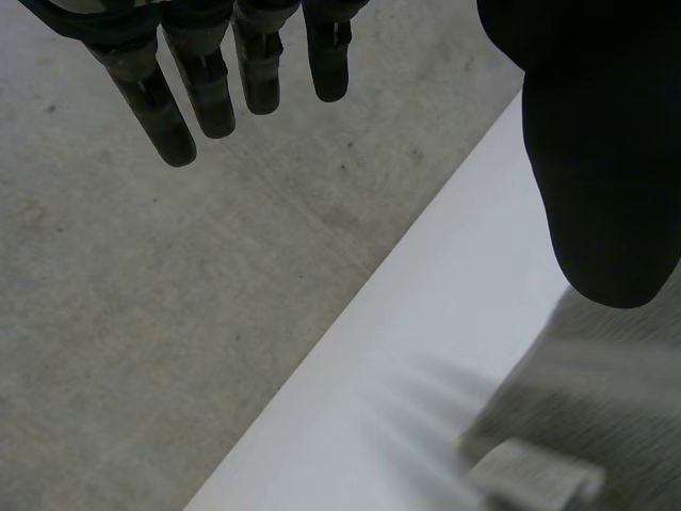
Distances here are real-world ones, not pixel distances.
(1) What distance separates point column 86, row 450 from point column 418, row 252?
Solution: 522 millimetres.
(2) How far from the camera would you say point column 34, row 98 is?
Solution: 544 millimetres.
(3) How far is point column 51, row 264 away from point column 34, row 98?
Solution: 217 millimetres.
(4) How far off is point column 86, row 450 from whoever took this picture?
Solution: 550 millimetres.
